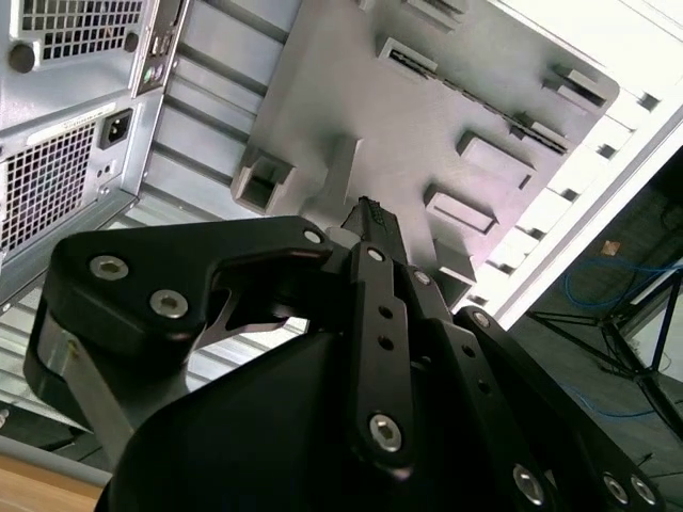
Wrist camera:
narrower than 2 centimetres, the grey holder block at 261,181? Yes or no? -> No.
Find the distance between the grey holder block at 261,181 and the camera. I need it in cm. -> 32.6
